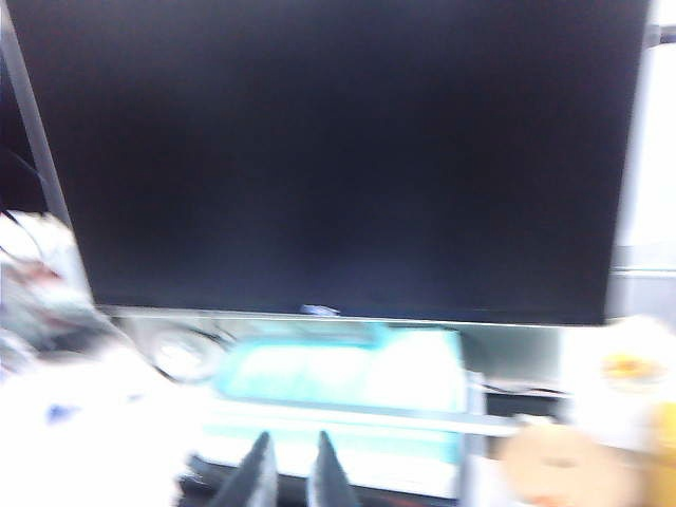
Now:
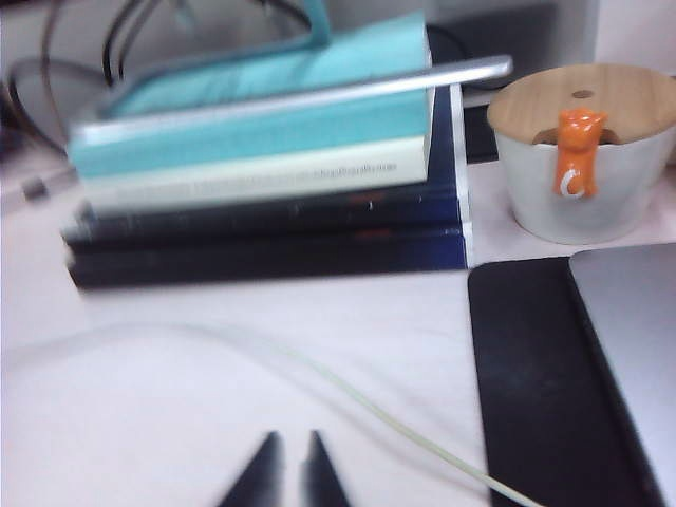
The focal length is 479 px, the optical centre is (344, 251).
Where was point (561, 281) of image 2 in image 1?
out of view
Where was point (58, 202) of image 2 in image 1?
[147, 408]
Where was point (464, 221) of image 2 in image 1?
out of view
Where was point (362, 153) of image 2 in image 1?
[403, 468]
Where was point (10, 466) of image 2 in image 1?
out of view
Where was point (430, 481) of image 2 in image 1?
out of view
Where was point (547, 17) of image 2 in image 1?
[545, 342]
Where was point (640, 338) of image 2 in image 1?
out of view
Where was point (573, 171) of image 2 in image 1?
out of view
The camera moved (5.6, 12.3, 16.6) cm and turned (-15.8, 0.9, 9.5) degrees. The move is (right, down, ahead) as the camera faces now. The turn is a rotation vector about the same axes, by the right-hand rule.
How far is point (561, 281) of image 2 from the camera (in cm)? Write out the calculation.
In image 1: out of view, so can't triangulate
Estimated depth ≈ 27.9 cm
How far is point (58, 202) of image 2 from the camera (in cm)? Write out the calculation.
In image 1: (147, 408)
Lens distortion: small
Corrected for the turn = (147, 408) rotated by (15.8, -0.9, -9.5) degrees = (166, 301)
Disparity in x = 166 − 58 = 108 px
Pixels from centre = 166 − 344 = -178 px
Depth = (focal length × move right − pixels from centre × move ahead) / disparity = (479 × 5.6 − (-178) × 16.6) / 108 = (2682.4 − (-2954.8)) / 108 = 5637.2 / 108 = 52.2 cm
